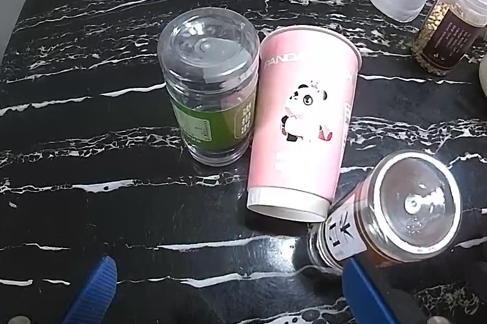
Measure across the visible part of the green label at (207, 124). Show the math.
Actual size ≈ 5.1 cm
Endpoints: (180, 127), (253, 119)
Size in the image = sqrt((253 - 180)^2 + (127 - 119)^2) = 73 px
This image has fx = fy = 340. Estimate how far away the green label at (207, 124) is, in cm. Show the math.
Depth = focal length * actual size / size in the image = 340 * 5.1 / 73 = 23.8 cm
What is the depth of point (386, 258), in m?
0.153
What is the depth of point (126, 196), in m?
0.276
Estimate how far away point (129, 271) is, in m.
0.253
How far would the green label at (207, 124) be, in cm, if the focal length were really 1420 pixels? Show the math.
Depth = focal length * actual size / size in the image = 1420 * 5.1 / 73 = 99.2 cm
